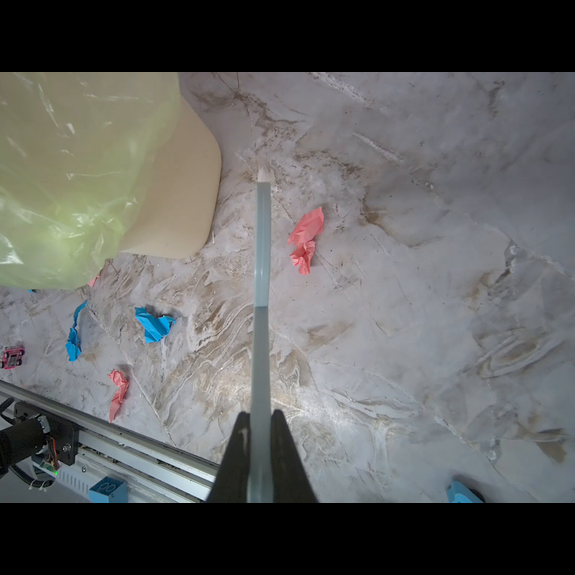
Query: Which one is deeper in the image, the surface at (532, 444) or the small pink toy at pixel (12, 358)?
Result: the small pink toy at pixel (12, 358)
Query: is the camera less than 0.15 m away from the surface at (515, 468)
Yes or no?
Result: no
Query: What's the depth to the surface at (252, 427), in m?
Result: 0.081 m
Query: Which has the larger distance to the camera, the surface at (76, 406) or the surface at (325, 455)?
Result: the surface at (76, 406)
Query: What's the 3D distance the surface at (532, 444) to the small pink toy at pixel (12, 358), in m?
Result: 0.843 m
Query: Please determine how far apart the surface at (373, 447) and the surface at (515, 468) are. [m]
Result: 0.123 m
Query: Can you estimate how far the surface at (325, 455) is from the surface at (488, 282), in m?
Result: 0.252 m
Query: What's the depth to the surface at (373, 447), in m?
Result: 0.290 m
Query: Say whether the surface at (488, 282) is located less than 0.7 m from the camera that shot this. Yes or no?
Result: yes
